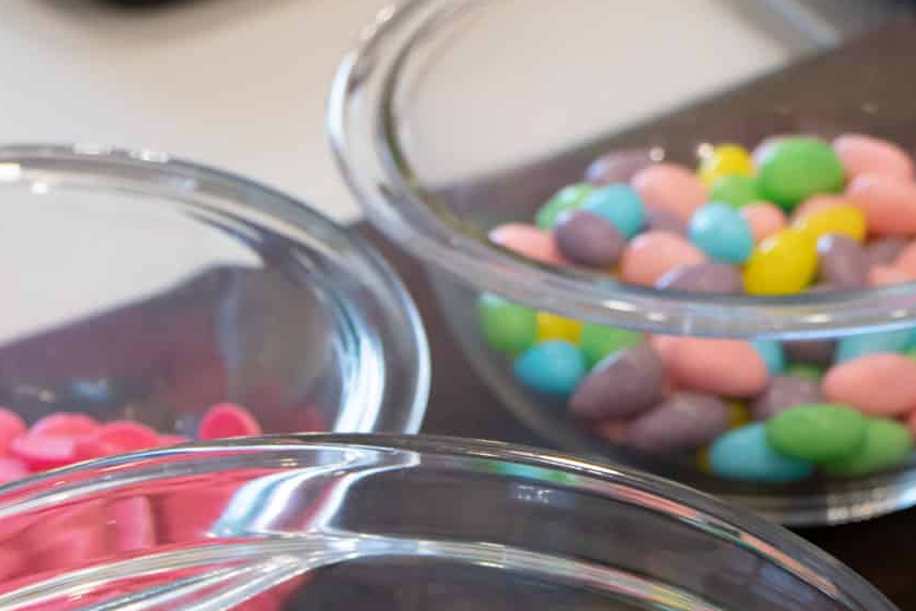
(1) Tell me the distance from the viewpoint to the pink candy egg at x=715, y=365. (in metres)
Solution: 0.688 metres.
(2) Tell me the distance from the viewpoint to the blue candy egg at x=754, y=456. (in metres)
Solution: 0.693 metres.
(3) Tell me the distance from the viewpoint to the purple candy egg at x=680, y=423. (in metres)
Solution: 0.691 metres.
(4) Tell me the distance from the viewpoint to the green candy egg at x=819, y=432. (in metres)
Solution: 0.685 metres.
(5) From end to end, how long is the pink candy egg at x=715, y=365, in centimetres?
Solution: 2.4 centimetres.
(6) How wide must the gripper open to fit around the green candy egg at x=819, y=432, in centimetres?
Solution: 1.3 centimetres.
